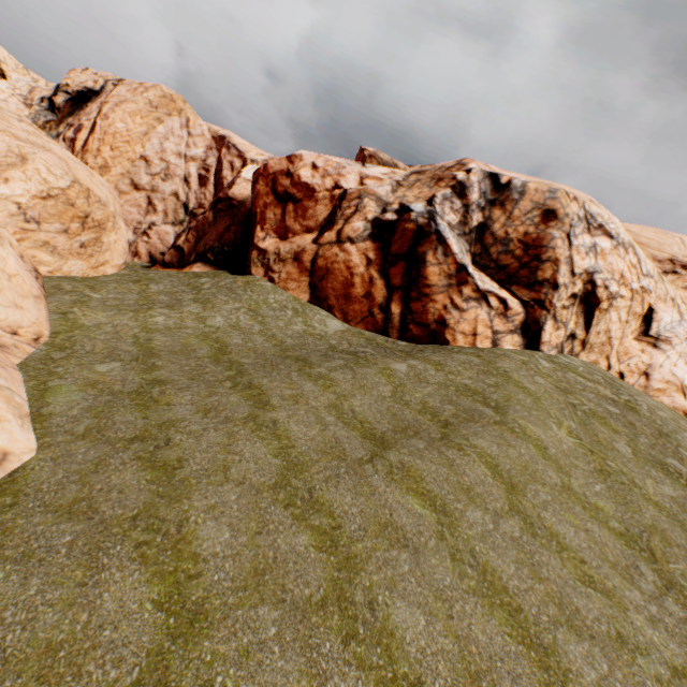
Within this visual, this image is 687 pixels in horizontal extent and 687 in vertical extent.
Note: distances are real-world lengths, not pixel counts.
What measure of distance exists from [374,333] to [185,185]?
1751 inches

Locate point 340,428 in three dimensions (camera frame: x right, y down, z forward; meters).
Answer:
(-0.09, 2.96, 11.90)

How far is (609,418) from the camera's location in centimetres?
1702

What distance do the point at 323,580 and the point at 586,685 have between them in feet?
17.4

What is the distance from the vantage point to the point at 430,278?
882 inches

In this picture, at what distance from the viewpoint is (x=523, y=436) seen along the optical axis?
1343 centimetres

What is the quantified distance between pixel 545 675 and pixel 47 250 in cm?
2908

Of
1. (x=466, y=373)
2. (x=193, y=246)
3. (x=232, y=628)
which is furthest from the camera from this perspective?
(x=193, y=246)

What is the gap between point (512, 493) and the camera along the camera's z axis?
10.6 metres

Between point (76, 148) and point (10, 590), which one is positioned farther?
point (76, 148)

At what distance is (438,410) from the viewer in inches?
554

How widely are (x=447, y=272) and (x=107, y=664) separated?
22.0 m

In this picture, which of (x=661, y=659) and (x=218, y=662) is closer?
(x=218, y=662)

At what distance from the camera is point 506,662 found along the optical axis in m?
6.42

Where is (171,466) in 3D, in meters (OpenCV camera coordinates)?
(-4.41, 3.14, 8.79)

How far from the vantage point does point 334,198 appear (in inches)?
1039

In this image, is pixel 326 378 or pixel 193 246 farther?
pixel 193 246

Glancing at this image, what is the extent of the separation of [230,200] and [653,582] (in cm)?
3839

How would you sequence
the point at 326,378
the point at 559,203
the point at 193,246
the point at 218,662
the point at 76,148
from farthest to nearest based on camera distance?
the point at 76,148 → the point at 193,246 → the point at 559,203 → the point at 326,378 → the point at 218,662

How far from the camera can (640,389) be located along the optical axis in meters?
26.4

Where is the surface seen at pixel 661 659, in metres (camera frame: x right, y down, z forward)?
(6.94, 6.89, 7.49)

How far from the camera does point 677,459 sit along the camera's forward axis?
50.3 feet

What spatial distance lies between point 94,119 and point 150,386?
63.0 metres
